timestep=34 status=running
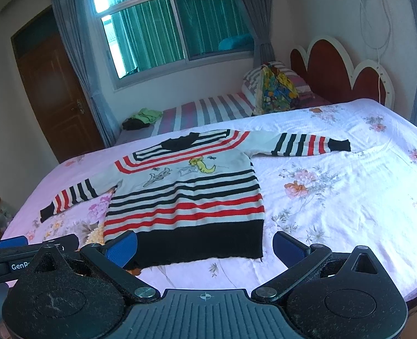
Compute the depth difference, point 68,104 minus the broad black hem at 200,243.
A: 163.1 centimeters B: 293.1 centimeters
A
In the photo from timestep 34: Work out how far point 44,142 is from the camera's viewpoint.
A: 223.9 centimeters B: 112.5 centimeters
A
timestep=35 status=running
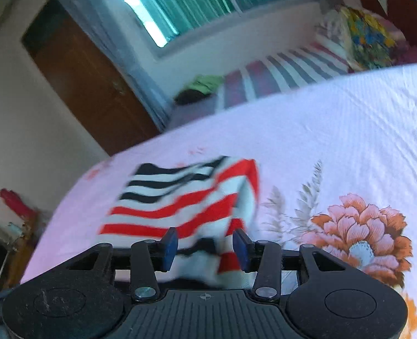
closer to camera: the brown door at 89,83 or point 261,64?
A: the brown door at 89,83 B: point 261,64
B
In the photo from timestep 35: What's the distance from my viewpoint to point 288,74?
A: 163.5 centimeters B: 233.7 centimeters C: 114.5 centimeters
C
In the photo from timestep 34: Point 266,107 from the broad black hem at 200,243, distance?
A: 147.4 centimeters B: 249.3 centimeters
A
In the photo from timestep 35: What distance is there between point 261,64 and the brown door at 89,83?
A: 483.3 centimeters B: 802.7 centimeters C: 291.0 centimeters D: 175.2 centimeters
D
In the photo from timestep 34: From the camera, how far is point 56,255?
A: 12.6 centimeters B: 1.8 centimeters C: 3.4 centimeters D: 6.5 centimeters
D
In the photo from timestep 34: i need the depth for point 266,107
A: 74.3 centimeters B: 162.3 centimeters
B
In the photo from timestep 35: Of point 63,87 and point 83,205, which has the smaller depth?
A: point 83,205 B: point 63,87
A
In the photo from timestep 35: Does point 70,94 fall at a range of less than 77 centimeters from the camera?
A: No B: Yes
A
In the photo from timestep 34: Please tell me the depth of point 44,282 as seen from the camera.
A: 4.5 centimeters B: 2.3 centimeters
A
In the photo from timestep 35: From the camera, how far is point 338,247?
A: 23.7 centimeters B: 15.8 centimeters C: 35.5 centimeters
B
